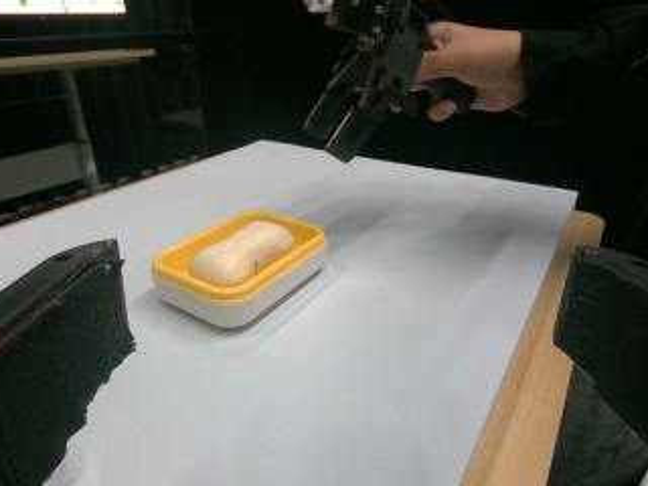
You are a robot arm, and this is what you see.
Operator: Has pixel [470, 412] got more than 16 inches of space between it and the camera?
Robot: no
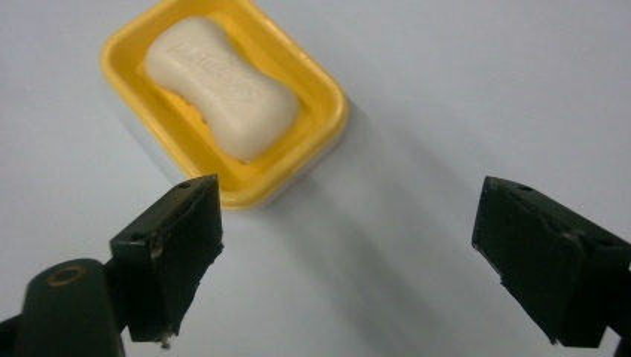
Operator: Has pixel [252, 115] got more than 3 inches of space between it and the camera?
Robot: yes
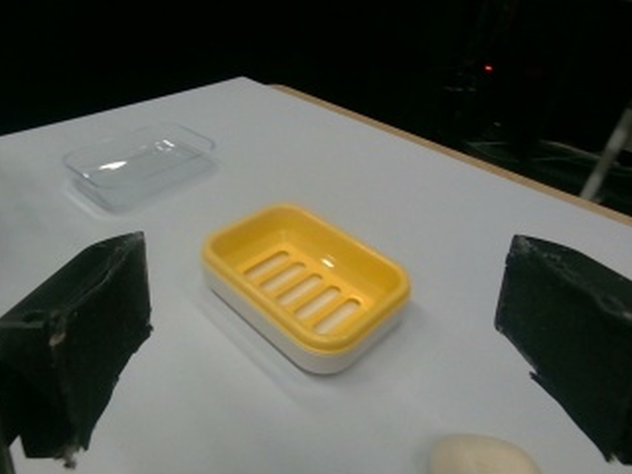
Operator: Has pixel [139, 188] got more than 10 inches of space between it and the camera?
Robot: yes
